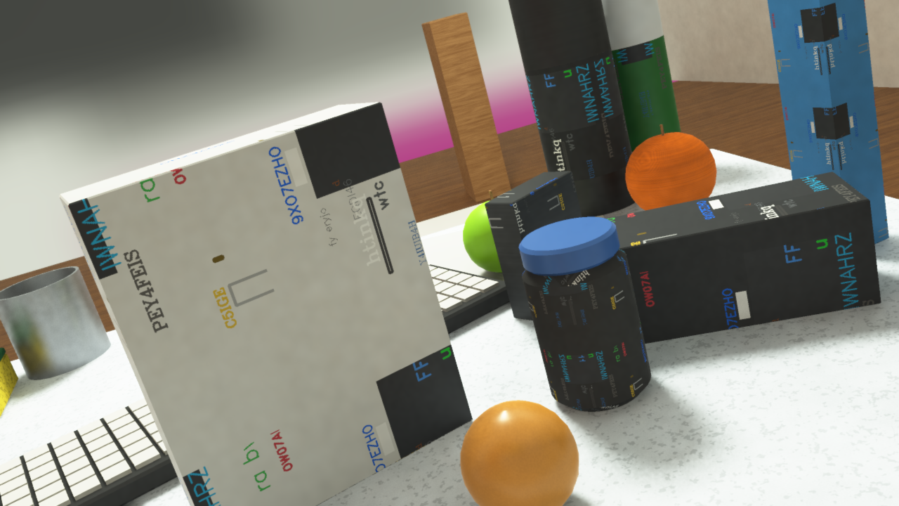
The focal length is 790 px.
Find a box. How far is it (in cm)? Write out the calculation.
Location: (276, 308)
Opposite edges: (131, 368), (430, 272)
Span in the image = sqrt((430 - 131)^2 + (368 - 272)^2) = 314 px
Real span ≈ 16.5 cm
Distance = focal length * real span / span in the image = 790 * 16.5 / 314 = 41.5 cm
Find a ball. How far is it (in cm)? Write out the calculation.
Location: (519, 457)
Opposite edges: (461, 452), (578, 452)
Span in the image = 578 - 461 = 117 px
Real span ≈ 5.4 cm
Distance = focal length * real span / span in the image = 790 * 5.4 / 117 = 36.5 cm
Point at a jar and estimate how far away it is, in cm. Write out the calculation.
Location: (585, 313)
Opposite edges: (562, 221), (609, 409)
Span in the image = sqrt((609 - 562)^2 + (409 - 221)^2) = 194 px
Real span ≈ 11.0 cm
Distance = focal length * real span / span in the image = 790 * 11.0 / 194 = 44.8 cm
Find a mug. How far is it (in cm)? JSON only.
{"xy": [53, 323], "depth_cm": 77.1}
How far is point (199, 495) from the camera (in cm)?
40.7
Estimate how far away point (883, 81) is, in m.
3.734
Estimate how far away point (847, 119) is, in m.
0.540
